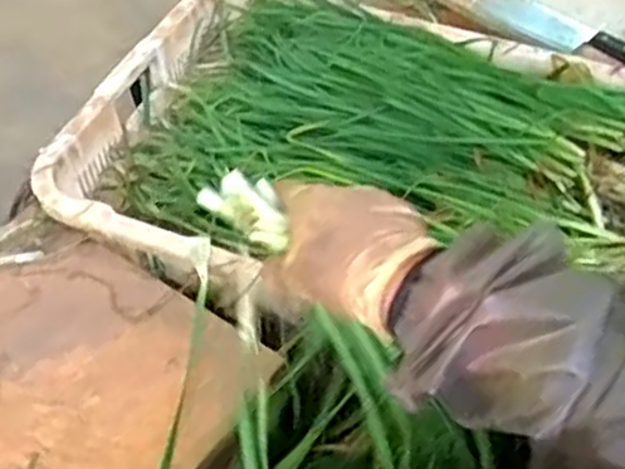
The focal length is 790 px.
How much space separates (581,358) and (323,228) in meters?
0.158

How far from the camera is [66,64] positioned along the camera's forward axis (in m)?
1.466

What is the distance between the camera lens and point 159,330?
2.627 feet

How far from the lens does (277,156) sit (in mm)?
932

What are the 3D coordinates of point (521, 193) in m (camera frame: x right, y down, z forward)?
(0.243, -0.048, 0.914)

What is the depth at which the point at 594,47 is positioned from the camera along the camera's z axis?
3.411 feet

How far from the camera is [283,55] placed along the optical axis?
107.2cm

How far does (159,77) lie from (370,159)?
0.323 metres

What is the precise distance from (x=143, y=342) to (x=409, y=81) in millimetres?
459

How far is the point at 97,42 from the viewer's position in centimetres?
146.9

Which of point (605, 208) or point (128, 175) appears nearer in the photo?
point (605, 208)

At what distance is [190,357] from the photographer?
2.542 feet

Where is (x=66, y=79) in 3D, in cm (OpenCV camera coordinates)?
(-44.7, -28.1, 143.7)

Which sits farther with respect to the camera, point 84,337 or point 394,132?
point 394,132

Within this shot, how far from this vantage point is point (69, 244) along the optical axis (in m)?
0.879

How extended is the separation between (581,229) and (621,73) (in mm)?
218

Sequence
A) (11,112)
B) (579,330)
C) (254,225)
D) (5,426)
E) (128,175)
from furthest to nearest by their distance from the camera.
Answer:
(11,112) → (128,175) → (5,426) → (254,225) → (579,330)

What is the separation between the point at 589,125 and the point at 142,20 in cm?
91.8

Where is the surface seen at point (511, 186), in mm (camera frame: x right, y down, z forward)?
(233, -56, 919)

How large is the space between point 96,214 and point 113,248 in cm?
5.5

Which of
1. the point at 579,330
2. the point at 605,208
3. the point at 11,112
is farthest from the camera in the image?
the point at 11,112

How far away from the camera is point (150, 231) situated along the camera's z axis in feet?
2.704

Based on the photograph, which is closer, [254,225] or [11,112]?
[254,225]
